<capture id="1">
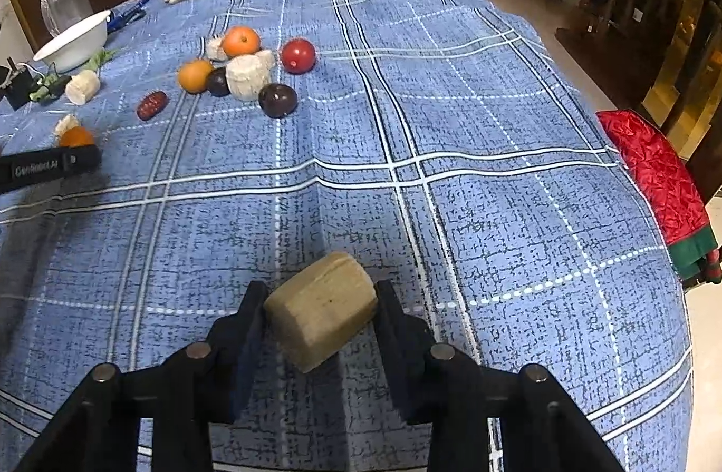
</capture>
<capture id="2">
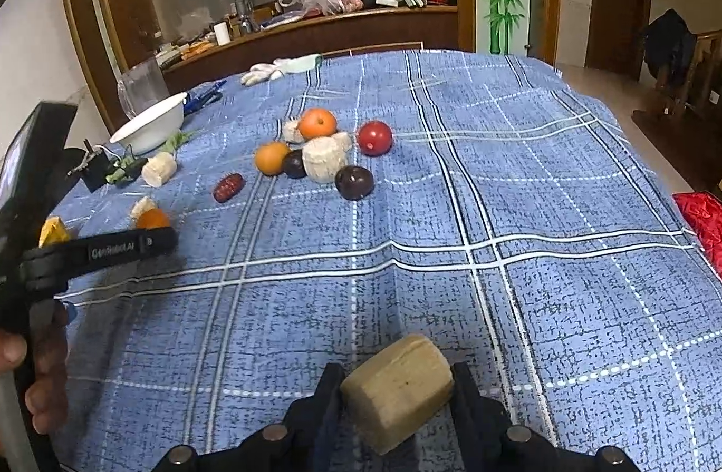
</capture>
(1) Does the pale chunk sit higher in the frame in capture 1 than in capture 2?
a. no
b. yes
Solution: b
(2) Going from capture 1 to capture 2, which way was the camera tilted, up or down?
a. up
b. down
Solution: a
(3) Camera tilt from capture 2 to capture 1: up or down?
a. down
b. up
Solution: a
